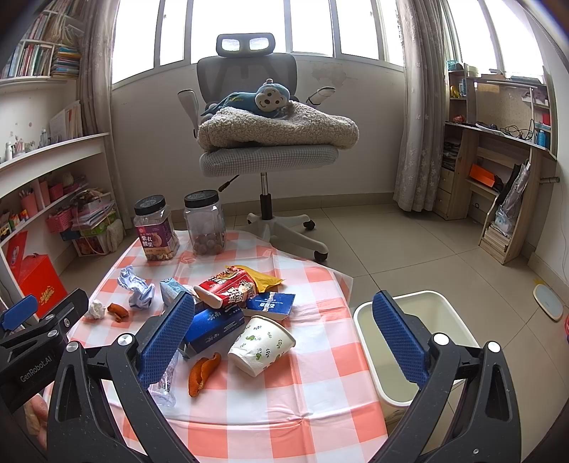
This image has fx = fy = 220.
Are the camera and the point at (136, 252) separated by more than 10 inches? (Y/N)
Y
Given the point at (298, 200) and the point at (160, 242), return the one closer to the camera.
The point at (160, 242)
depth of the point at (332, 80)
45.3 inches
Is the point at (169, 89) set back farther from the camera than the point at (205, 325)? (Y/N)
Y
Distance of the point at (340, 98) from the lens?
47.8 inches
